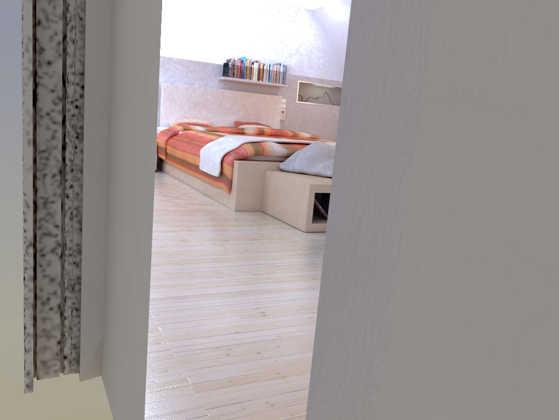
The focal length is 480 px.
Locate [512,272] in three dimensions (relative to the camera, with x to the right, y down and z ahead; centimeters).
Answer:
(43, 11, 89)

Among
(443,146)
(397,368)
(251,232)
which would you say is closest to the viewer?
(443,146)

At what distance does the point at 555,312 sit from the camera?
98cm

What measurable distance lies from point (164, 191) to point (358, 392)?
134 inches

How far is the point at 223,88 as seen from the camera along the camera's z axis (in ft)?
20.9

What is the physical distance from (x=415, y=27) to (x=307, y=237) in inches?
87.3

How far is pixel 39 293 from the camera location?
1142 mm

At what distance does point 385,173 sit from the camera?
79 cm

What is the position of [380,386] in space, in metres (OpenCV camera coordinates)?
(0.17, 0.29, 0.80)

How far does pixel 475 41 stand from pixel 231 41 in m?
5.95

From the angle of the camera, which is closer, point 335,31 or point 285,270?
point 285,270

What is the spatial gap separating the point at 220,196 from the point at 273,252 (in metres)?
1.35

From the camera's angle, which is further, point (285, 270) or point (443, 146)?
point (285, 270)

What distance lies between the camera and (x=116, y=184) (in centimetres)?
101

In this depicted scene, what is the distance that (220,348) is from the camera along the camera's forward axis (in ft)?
4.64

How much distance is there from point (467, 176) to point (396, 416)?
1.38ft

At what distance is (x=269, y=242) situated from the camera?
269 cm

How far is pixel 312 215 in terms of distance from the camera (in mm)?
3005

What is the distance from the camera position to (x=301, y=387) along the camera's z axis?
1.25 metres

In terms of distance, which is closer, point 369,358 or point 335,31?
point 369,358

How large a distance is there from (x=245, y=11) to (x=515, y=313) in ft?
20.0

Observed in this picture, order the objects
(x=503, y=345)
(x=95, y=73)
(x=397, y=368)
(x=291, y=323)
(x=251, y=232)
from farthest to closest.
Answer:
(x=251, y=232)
(x=291, y=323)
(x=95, y=73)
(x=503, y=345)
(x=397, y=368)

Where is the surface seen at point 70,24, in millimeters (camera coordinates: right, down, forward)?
(-459, -406, 1064)
